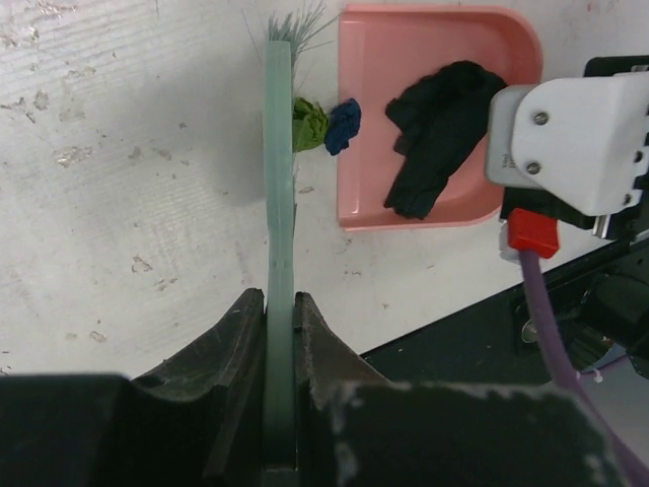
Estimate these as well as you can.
**The dark blue scrap near (343, 124) closer than 60cm to the lens?
A. No B. Yes**
B

**I want to know how far the green scrap near (307, 122) is from the green brush near (278, 183).
A. 28cm B. 82cm C. 16cm D. 48cm**
C

**Where along the depth axis is the green scrap near (307, 122), counting from the camera?
A. 51cm B. 176cm C. 95cm D. 28cm**
D

**How much more distant than the green brush near (278, 183) is the spot at (174, 127)?
A. 8cm B. 2cm C. 4cm D. 14cm**
D

**What's the z-distance of the black scrap near (431, 142) from the camera?
A. 31cm B. 85cm C. 51cm**
A

**Where along the depth axis is the pink dustpan near (375, 61), counting from the camera?
A. 114cm B. 15cm C. 58cm D. 29cm**
D

**How big is the depth gap between the spot at (175, 250) and the spot at (20, 438)?
A. 26cm B. 15cm C. 44cm**
A

